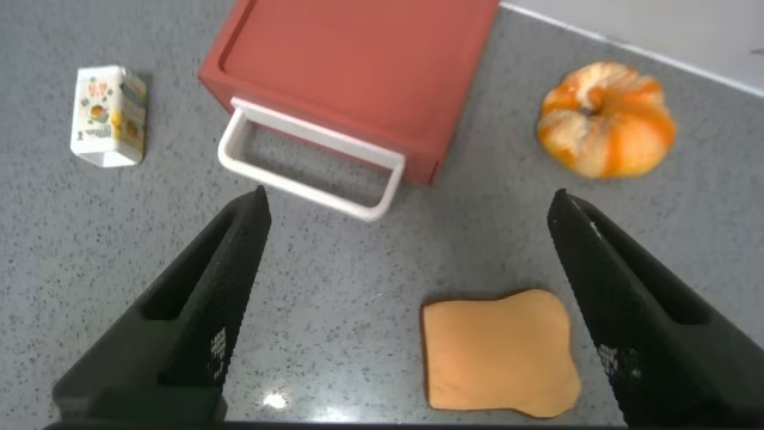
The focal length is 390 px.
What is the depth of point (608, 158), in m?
0.318
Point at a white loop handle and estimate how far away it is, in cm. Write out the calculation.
Pixel: (336, 141)
Opposite edges: (224, 131), (395, 192)
Size in the image = √((395 - 224)² + (192 - 131)²) = 182 px
Physical size ≈ 15.1 cm
Distance = focal length · physical size / size in the image = 390 · 15.1 / 182 = 32.4 cm
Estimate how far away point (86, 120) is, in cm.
33.0
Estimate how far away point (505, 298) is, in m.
0.328
